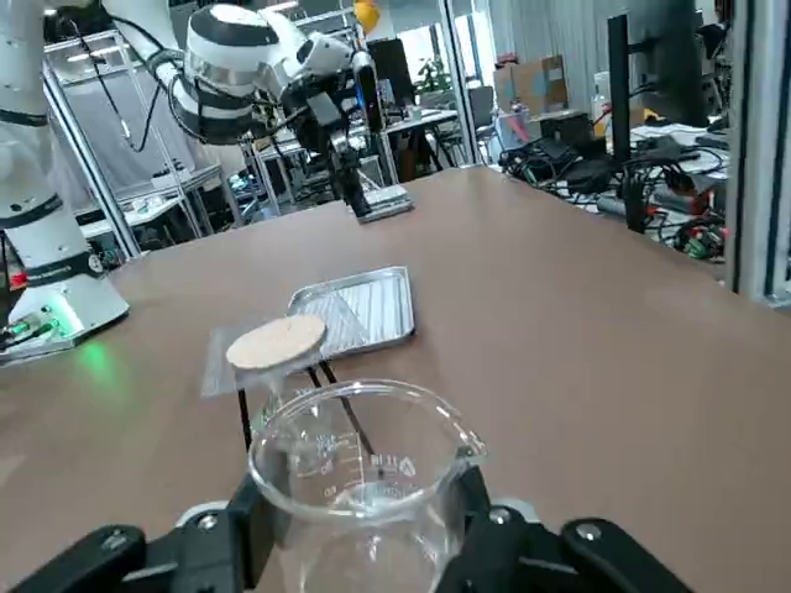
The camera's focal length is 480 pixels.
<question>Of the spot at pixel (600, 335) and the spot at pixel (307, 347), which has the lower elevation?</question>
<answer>The spot at pixel (600, 335)</answer>
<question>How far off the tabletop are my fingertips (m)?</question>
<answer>0.181 m</answer>
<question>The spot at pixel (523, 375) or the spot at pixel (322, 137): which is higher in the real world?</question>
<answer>The spot at pixel (322, 137)</answer>
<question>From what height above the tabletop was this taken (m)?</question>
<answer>0.289 m</answer>
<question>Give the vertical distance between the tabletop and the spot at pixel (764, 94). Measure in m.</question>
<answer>0.210 m</answer>
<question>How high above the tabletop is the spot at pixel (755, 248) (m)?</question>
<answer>0.062 m</answer>
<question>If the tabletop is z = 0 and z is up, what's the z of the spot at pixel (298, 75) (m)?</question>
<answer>0.333 m</answer>
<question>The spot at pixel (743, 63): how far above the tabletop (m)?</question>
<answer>0.238 m</answer>
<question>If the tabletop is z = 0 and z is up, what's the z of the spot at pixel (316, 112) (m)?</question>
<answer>0.286 m</answer>
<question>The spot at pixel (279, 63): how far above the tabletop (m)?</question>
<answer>0.353 m</answer>
